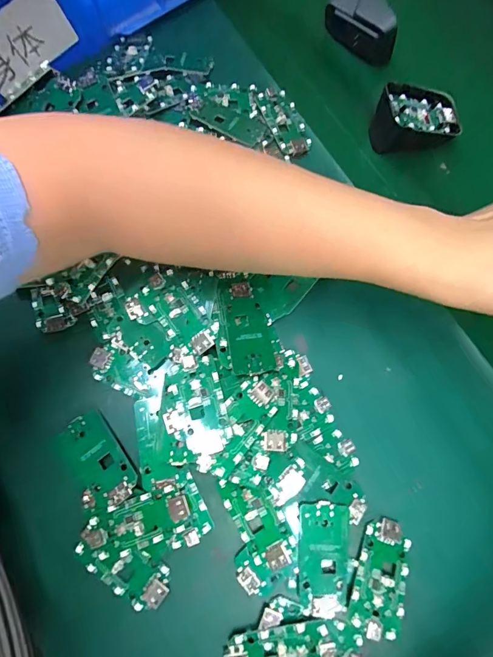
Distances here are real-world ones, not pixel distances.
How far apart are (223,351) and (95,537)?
0.468 ft

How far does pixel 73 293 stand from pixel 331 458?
0.213m

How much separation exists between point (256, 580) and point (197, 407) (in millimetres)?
113

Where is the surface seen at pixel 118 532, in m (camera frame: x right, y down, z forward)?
(-0.081, 0.129, 0.241)

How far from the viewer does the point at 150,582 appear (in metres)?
0.238

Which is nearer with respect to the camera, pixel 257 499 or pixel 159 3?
pixel 257 499

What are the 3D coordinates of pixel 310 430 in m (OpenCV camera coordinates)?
(0.044, 0.071, 0.264)

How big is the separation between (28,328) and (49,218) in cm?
12.2

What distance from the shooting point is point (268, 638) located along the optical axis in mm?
229

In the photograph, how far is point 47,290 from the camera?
0.282 m

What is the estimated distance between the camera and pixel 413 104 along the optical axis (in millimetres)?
313

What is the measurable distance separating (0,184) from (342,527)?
26.2 centimetres

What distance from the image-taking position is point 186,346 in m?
0.260

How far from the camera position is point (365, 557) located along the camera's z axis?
24.1cm

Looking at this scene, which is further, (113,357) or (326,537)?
(113,357)

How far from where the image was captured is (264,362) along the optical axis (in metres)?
0.260

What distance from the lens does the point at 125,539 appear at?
0.241 m

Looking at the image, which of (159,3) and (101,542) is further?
(159,3)

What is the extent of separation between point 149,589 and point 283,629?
0.278 ft

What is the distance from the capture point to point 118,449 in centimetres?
25.2

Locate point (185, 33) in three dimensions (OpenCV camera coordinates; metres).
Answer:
(-0.059, -0.287, 0.372)
